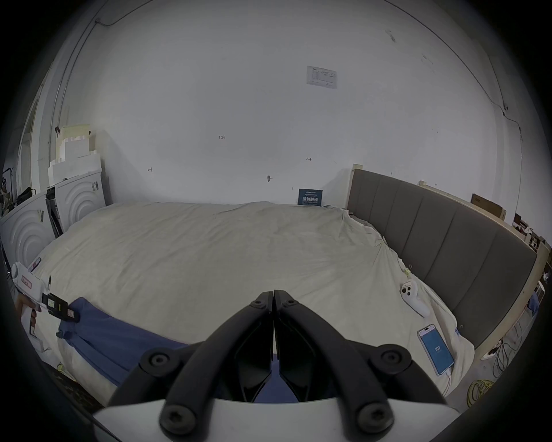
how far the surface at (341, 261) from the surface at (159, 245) about 69.8 cm
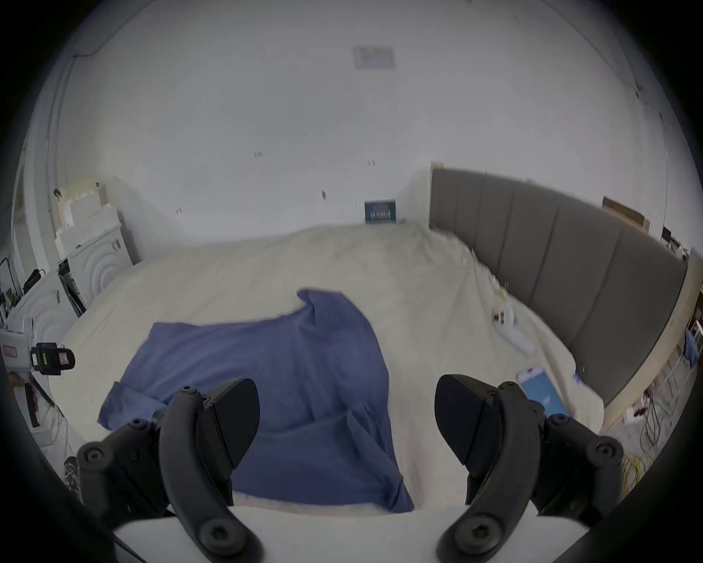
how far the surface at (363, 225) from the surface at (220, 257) about 73.5 cm
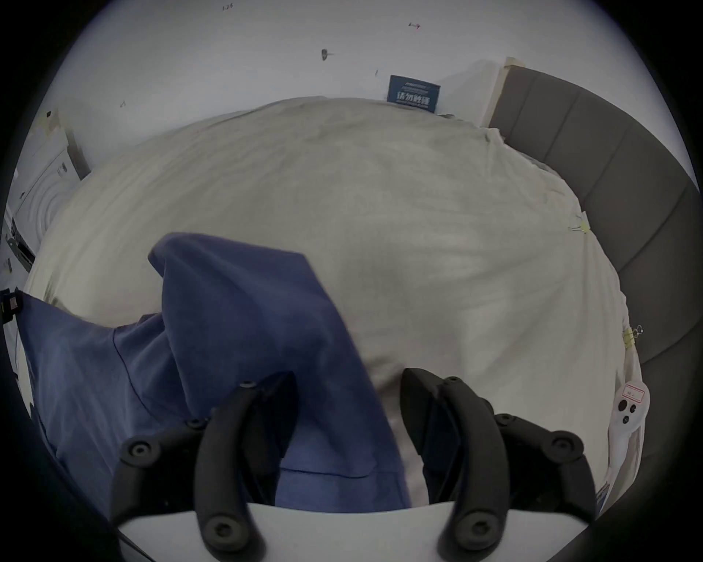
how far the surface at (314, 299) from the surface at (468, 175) about 25.8 cm
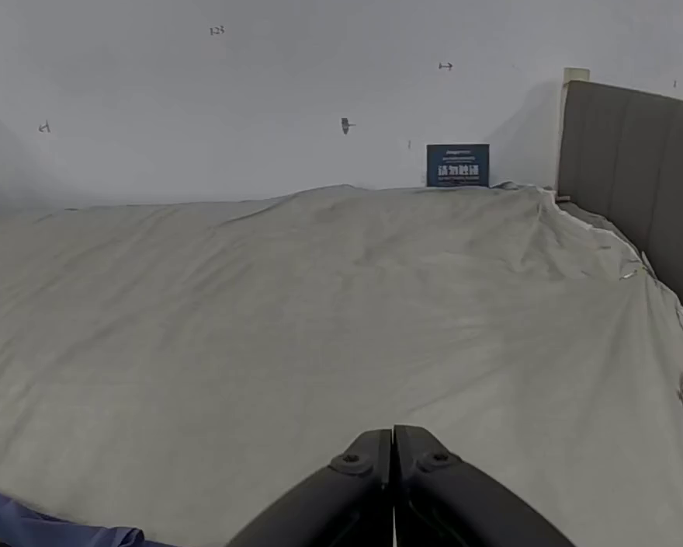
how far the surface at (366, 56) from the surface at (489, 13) about 35.0 cm
